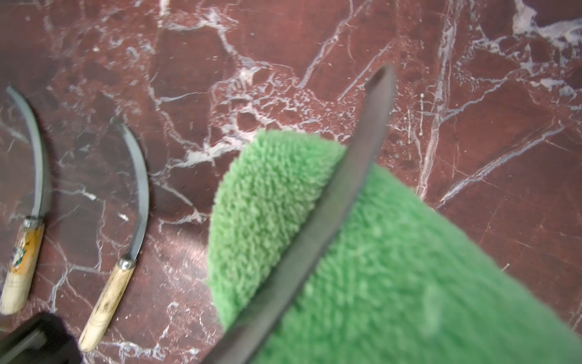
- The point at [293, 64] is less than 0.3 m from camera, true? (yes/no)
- yes
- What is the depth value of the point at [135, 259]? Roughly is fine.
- 0.25 m
